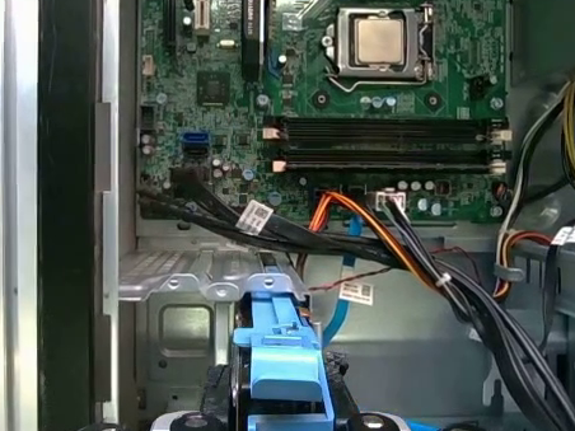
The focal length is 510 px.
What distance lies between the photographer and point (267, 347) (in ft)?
0.456

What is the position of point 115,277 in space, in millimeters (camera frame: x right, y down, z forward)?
(-62, 23, 179)

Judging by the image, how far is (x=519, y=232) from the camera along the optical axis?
332mm

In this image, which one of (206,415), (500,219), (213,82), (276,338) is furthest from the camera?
(500,219)

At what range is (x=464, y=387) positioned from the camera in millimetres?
374

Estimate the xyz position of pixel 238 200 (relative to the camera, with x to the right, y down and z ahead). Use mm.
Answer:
(-32, -10, 329)

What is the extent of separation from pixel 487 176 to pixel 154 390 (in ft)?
0.884

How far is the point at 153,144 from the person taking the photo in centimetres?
32.1

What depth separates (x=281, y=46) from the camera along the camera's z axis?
0.329m

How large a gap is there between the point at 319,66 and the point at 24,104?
0.203m

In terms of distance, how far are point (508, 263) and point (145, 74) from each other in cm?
26.2

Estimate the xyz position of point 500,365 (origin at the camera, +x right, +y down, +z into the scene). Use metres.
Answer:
(0.105, 0.074, 0.261)

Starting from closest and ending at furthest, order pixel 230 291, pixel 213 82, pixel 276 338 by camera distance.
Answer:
pixel 276 338 → pixel 230 291 → pixel 213 82

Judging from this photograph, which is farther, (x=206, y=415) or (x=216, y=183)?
(x=216, y=183)

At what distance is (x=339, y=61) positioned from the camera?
1.083 feet

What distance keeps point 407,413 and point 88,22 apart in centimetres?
32.9

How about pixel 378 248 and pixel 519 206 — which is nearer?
pixel 378 248

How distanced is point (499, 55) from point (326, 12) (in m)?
0.121

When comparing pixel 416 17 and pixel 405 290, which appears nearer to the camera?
pixel 416 17

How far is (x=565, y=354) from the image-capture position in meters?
0.363

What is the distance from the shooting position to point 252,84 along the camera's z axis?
32.7cm

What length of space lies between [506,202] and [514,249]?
1.34 inches

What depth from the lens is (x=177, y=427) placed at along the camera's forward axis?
109 millimetres
